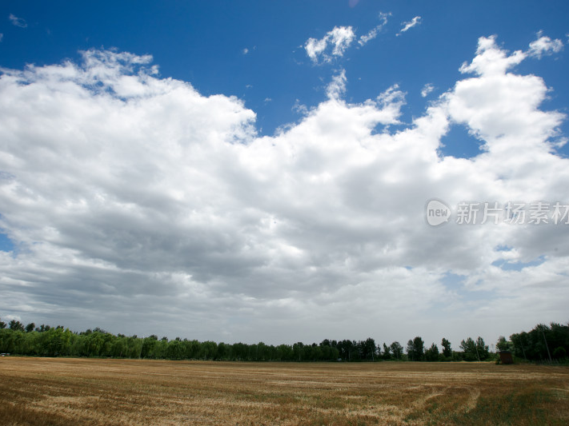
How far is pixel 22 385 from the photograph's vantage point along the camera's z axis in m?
28.1

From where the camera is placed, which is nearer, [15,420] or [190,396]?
[15,420]

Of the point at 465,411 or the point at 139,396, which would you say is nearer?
the point at 465,411

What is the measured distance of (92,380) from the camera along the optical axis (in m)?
35.5

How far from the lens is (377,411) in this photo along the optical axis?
20.5 meters

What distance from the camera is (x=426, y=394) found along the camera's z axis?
28342mm

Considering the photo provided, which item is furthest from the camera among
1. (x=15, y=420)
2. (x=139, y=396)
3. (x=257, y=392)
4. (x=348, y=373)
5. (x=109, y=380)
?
(x=348, y=373)

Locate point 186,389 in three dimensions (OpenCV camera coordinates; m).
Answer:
(-9.65, 17.64, 30.08)

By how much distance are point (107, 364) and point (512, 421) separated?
87053 mm

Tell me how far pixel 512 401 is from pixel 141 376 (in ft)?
147

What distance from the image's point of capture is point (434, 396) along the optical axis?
87.7 ft

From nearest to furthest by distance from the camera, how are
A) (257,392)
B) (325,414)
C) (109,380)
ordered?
(325,414)
(257,392)
(109,380)

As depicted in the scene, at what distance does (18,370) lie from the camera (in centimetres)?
4525

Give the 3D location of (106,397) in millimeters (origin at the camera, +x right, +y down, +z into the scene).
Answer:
(-13718, 14341, 23389)

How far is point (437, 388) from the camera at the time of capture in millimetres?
32352

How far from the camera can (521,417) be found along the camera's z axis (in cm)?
1748

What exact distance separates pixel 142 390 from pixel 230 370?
45.1 m

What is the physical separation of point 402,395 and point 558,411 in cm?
1184

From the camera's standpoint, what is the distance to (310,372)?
2546 inches

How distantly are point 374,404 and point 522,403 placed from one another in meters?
10.6

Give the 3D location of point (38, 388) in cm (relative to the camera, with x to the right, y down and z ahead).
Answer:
(-2186, 1570, 2699)

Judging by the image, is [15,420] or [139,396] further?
[139,396]

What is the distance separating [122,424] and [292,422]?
29.6 ft
